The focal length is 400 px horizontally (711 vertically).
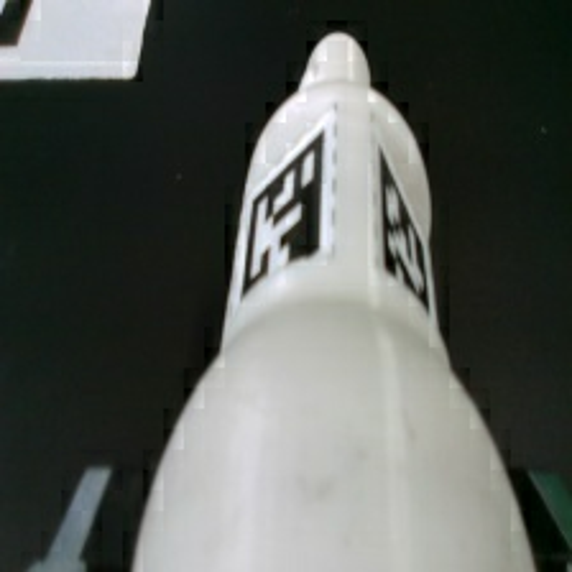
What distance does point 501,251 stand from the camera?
5.00 inches

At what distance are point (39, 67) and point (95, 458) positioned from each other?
0.103 meters

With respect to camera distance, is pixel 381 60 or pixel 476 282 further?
pixel 381 60

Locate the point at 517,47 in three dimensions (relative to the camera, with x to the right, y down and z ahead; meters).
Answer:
(0.089, -0.052, 0.159)

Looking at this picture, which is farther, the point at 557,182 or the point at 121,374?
the point at 557,182

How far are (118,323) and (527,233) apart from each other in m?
0.128

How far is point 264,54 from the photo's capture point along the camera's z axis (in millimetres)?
160

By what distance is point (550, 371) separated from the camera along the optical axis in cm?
11.3

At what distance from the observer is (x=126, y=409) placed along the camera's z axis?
4.41 inches

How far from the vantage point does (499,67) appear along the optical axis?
0.510ft

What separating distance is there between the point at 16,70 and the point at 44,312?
73 mm

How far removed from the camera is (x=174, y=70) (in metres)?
0.158

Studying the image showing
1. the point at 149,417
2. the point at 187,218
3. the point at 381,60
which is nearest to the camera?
the point at 149,417

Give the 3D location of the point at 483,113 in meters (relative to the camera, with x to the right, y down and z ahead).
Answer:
(0.070, -0.034, 0.147)

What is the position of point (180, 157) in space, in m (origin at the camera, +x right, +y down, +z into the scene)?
(-0.039, -0.025, 0.143)

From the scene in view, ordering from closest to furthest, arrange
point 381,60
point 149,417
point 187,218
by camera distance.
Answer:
1. point 149,417
2. point 187,218
3. point 381,60

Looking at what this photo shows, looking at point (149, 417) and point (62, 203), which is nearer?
point (149, 417)

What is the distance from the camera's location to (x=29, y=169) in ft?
0.467

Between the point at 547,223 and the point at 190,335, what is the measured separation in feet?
0.376

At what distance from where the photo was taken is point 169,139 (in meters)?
0.146

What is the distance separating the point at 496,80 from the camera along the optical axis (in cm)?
15.3

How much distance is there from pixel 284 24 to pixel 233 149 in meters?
0.044

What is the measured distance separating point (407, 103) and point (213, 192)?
7.4 cm
